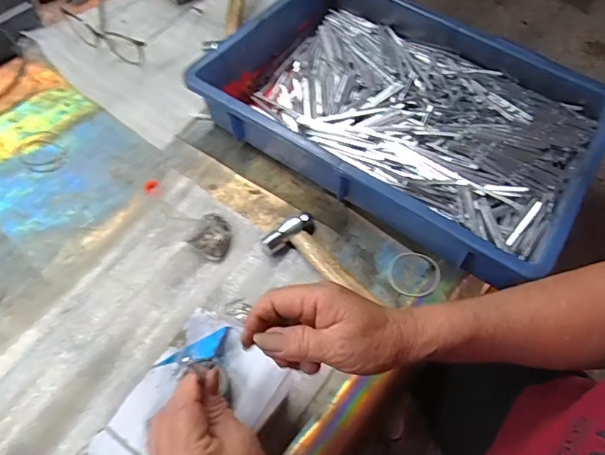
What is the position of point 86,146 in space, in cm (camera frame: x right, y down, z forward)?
(-24.7, -9.4, 56.3)

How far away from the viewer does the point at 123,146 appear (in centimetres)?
56.3

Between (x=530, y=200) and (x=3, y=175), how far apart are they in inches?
22.26

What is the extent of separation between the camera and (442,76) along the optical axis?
55.8cm

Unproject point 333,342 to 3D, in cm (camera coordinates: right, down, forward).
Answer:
(2.1, 7.2, 29.7)

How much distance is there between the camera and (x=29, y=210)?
1.700 feet

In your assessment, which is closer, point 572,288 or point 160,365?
point 572,288

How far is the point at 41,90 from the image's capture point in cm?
61.9

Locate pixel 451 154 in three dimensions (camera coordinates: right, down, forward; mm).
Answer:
(164, -81, 495)

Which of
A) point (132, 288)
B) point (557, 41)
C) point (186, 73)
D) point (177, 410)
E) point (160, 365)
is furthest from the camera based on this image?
point (557, 41)

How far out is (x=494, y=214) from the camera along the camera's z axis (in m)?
0.469

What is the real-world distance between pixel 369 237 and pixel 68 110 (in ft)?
1.304

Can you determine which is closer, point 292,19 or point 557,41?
point 292,19

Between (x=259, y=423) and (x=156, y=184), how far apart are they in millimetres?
287

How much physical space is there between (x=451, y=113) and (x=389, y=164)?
0.103 m

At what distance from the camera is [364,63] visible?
1.935 feet

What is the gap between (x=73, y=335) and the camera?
439 millimetres

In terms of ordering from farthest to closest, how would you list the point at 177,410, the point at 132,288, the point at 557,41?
the point at 557,41 → the point at 132,288 → the point at 177,410

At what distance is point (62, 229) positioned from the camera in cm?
51.0

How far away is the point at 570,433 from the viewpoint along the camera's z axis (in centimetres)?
28.0

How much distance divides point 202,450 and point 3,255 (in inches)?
12.77

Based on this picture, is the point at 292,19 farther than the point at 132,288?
Yes

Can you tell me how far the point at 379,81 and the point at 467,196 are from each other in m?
0.197
